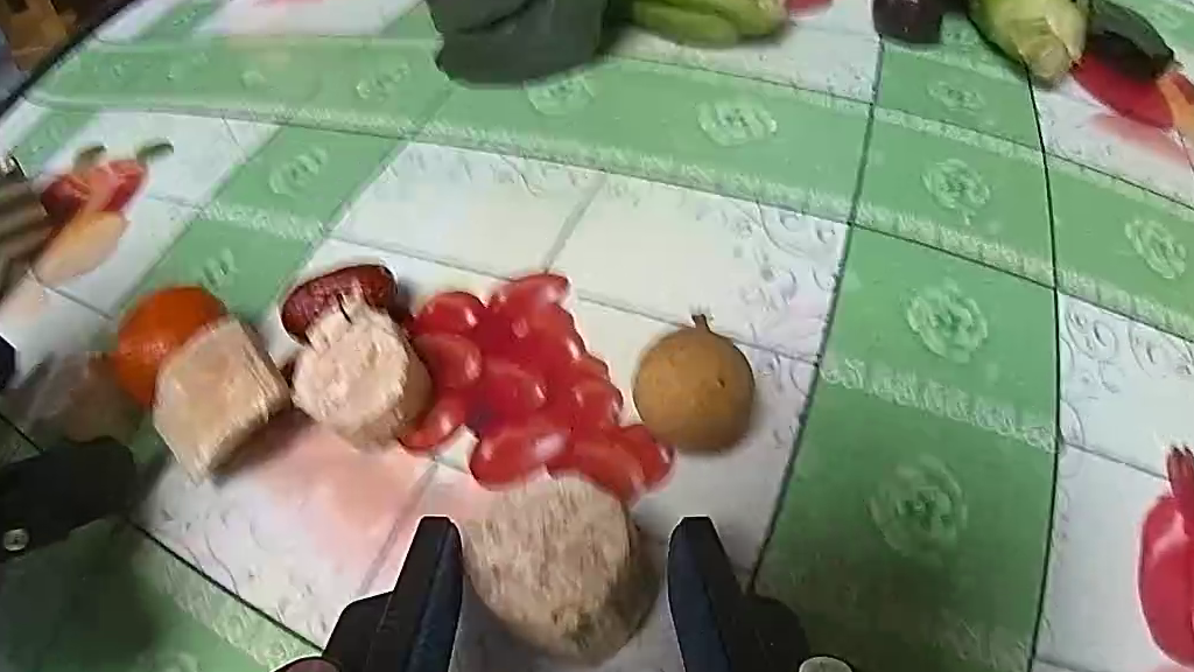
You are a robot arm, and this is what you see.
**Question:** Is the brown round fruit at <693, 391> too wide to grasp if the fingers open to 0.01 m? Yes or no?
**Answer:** yes

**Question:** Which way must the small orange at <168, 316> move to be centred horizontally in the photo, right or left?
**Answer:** right

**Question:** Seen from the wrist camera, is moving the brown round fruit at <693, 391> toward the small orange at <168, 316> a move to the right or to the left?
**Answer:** left

